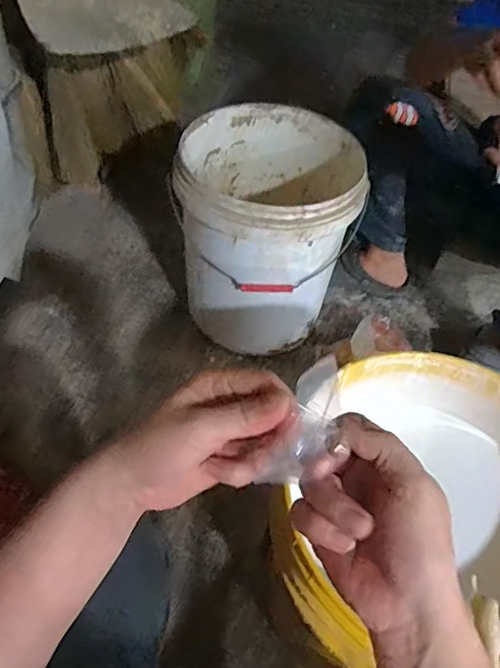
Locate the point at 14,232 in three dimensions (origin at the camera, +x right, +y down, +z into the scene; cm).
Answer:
(-44.4, -19.0, 103.1)

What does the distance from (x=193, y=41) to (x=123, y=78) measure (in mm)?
547

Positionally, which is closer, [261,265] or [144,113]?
[261,265]

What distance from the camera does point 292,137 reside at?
3.355 feet

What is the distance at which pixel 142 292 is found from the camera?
44.80 inches

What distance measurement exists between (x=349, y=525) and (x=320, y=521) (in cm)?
2.0

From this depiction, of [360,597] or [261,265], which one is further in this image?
[261,265]

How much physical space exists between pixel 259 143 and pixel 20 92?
46.2 cm

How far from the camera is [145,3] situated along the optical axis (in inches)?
39.72

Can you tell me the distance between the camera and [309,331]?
43.66 inches

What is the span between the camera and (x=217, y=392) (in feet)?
1.059

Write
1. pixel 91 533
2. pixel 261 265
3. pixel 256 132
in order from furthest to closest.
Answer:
pixel 256 132
pixel 261 265
pixel 91 533

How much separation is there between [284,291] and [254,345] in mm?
160

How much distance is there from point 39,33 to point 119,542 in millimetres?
835

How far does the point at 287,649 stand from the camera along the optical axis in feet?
2.463

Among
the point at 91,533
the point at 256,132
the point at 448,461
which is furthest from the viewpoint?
the point at 256,132

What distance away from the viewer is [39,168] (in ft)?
3.888

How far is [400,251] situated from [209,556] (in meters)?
0.709

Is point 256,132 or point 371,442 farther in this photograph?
point 256,132

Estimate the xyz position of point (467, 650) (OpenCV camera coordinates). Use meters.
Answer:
(0.105, 0.153, 0.272)

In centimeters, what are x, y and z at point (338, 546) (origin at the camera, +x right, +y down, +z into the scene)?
(4.6, 11.1, 29.1)

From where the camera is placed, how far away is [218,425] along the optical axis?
305 mm

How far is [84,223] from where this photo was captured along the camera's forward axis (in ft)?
4.079
